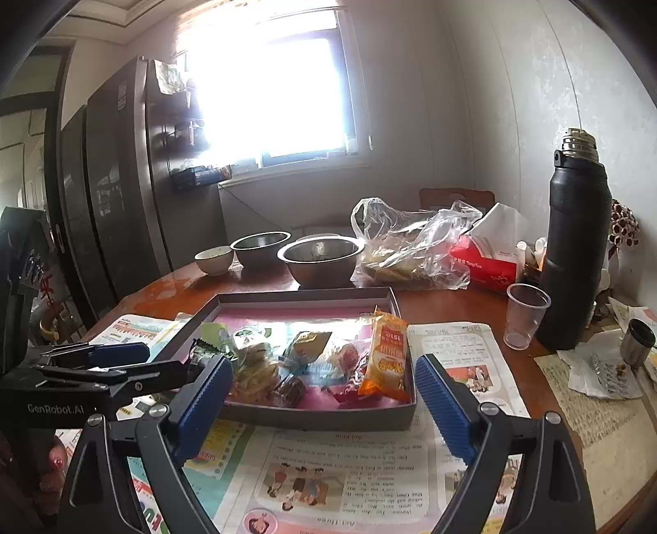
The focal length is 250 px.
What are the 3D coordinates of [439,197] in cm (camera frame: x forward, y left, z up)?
(108.2, -55.4, 43.7)

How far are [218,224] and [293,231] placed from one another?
0.456m

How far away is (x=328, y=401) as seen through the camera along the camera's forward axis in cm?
23.1

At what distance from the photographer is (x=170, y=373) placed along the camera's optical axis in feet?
0.420

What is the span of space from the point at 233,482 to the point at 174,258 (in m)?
1.087

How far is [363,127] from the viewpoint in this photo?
3.776 feet

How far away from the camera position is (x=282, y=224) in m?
1.442

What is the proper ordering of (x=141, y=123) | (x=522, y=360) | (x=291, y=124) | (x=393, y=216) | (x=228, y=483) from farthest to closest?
(x=291, y=124) > (x=141, y=123) > (x=393, y=216) > (x=522, y=360) > (x=228, y=483)

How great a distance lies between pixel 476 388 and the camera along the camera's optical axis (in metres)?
0.224

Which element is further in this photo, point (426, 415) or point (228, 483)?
point (426, 415)

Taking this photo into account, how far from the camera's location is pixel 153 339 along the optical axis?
1.183 feet

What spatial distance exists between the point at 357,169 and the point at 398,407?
1.317 m

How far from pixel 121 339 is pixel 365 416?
18.61 inches

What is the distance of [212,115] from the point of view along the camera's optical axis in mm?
1034

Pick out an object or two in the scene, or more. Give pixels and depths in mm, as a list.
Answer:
- orange packet (386,353): 222 mm

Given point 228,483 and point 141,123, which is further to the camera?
point 141,123

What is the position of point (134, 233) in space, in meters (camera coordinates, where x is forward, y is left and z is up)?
(0.853, 0.838, 0.234)

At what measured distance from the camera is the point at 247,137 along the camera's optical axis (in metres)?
1.309
